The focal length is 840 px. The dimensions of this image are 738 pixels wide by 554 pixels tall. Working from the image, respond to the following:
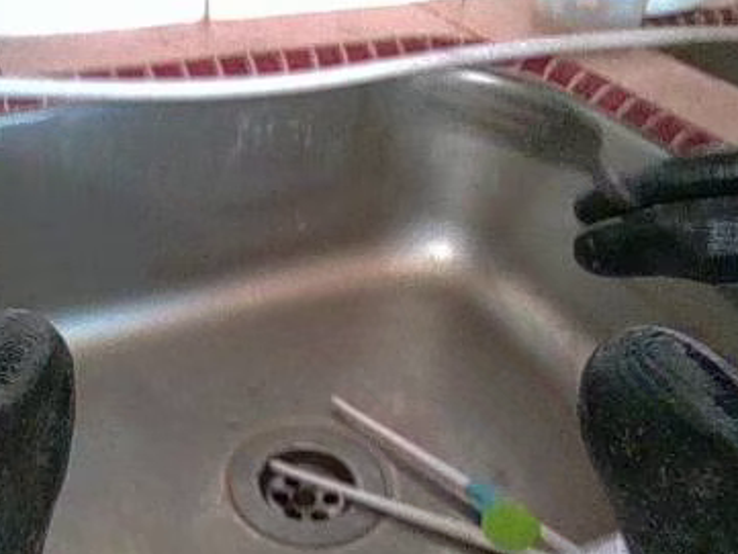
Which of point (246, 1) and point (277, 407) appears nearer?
point (277, 407)

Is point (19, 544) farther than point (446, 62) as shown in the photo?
No

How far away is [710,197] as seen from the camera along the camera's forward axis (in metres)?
0.30

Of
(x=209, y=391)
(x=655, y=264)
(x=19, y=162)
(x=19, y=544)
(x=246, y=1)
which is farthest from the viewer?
(x=246, y=1)

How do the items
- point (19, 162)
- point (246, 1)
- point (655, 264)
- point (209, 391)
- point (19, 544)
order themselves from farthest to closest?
point (246, 1) > point (209, 391) > point (19, 162) > point (655, 264) > point (19, 544)

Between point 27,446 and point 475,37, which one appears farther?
point 475,37

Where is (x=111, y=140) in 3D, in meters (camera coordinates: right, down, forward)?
(-0.132, -0.070, 0.414)

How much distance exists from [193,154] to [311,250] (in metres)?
0.11

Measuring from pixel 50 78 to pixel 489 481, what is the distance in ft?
0.99

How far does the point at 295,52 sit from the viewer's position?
46.8 cm

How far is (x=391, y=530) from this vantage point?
0.40 m

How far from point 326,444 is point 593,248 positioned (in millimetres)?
187

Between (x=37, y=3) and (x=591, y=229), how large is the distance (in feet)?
1.04

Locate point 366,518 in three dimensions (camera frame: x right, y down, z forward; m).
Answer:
(-0.001, 0.121, 0.408)

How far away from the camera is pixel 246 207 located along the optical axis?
48.4 centimetres

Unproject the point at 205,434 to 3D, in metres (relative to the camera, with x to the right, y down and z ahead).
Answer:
(-0.088, 0.085, 0.431)

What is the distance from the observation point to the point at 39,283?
0.43m

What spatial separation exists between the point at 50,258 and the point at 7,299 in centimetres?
3.1

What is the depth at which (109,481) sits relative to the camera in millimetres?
394

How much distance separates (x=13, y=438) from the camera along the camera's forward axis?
74mm

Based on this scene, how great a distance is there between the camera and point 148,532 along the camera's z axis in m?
0.38

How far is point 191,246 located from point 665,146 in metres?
0.26

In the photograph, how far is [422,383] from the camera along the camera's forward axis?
48.5 cm
